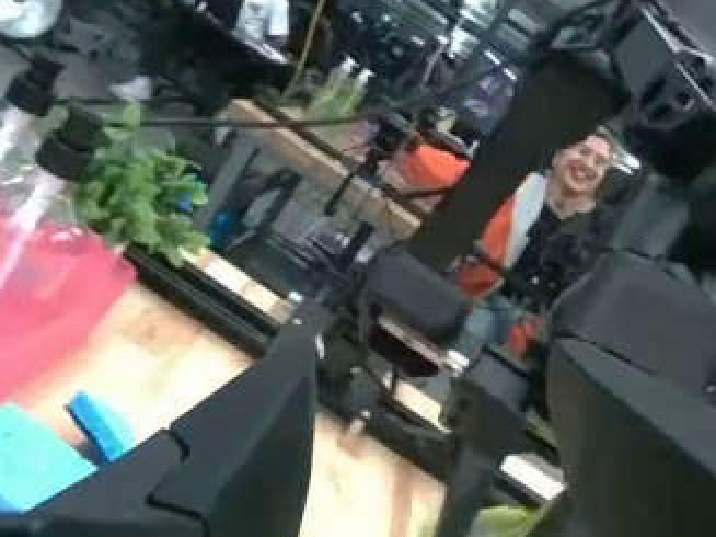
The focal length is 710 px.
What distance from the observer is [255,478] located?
7.2 centimetres

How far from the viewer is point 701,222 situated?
0.265 metres

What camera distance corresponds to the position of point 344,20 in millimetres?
3935

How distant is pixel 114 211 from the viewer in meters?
0.562

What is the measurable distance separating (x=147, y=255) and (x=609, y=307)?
565mm

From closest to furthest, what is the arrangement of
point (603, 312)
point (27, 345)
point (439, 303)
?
point (603, 312) → point (439, 303) → point (27, 345)

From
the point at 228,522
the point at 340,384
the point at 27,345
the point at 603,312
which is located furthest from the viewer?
the point at 340,384

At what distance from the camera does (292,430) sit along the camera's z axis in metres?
0.087

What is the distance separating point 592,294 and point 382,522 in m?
0.396

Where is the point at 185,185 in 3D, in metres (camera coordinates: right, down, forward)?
(-0.154, -0.074, 0.633)

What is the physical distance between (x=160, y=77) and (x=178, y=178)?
3.664 m

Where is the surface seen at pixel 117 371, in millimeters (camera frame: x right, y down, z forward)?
(-191, 81, 567)

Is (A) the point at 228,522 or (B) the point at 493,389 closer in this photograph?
(A) the point at 228,522

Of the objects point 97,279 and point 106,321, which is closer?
point 97,279

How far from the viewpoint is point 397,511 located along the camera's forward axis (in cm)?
62.9

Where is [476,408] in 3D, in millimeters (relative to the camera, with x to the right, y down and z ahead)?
(44, 52, 266)

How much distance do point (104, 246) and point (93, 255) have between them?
0.048 feet

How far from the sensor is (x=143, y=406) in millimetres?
547

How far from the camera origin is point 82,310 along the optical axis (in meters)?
0.498

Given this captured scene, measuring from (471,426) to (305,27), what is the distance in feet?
12.988

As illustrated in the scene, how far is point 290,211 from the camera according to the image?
10.989 ft

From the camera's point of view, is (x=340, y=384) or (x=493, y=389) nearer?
(x=493, y=389)

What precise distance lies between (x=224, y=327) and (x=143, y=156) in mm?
203
